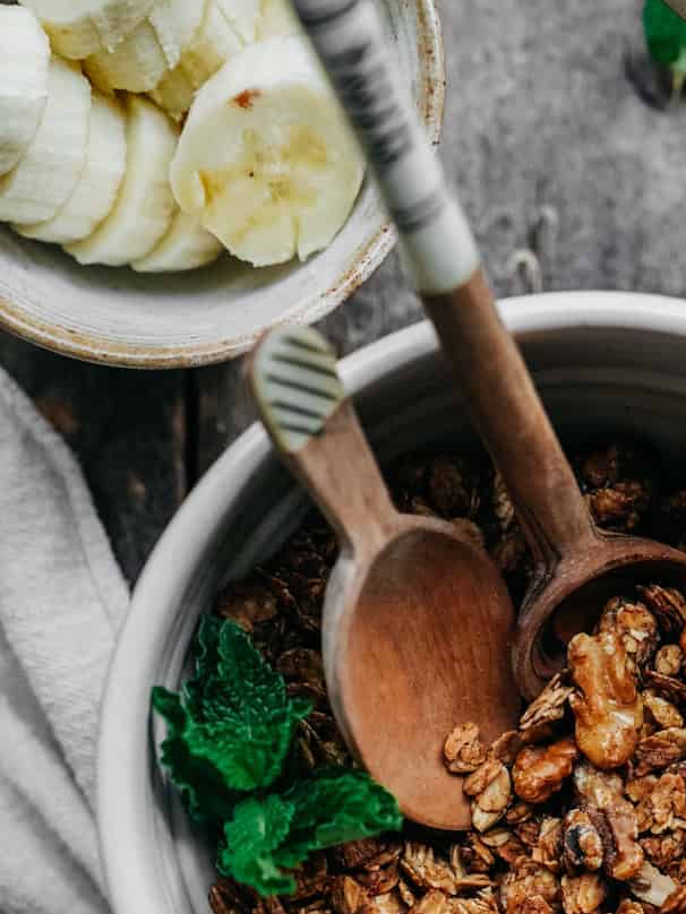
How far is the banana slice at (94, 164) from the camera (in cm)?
64.8
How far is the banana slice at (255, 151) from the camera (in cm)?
64.6
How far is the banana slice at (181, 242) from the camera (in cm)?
65.9
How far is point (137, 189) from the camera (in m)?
0.65
